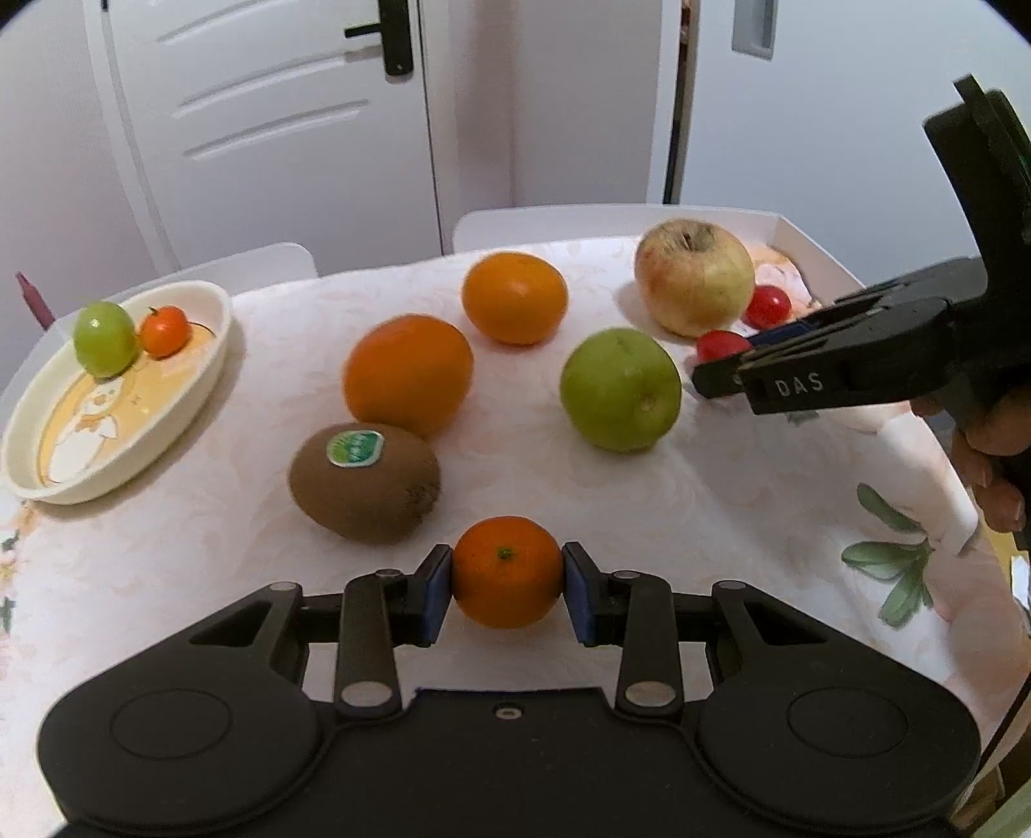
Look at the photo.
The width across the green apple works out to 5cm.
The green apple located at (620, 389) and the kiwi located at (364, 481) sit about 10cm from each other.
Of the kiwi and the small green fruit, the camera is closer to the kiwi.
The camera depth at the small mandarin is 26cm.
